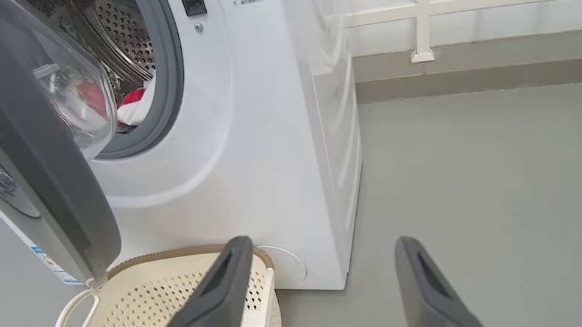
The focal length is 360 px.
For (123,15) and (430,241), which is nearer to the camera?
(430,241)

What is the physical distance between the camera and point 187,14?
402 millimetres

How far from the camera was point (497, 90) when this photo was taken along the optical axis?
111.8 centimetres

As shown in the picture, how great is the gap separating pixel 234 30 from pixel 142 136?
213mm

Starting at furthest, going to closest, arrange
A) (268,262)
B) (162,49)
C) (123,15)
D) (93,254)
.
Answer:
(123,15) > (268,262) > (162,49) > (93,254)

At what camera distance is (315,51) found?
0.464 meters

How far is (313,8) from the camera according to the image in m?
0.471

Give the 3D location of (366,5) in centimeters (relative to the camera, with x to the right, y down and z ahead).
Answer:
(25.2, -52.0, 127.8)

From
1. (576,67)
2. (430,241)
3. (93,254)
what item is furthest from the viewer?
(576,67)

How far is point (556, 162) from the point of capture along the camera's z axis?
2.532ft

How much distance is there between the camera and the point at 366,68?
1.303 m

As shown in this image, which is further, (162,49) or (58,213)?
(162,49)

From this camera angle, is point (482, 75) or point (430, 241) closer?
point (430, 241)

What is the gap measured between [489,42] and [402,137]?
0.565m

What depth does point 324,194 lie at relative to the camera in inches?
18.84

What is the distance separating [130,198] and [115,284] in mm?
143

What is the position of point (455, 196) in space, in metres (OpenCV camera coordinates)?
(0.348, 0.070, 0.753)

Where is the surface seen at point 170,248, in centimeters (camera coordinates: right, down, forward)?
(-20.3, 14.3, 60.3)

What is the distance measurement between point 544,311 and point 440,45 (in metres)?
1.068

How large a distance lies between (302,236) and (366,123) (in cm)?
66.7

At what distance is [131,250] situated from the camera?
62.4 cm

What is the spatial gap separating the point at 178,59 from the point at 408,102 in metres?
0.896

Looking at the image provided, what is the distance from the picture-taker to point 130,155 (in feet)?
1.762
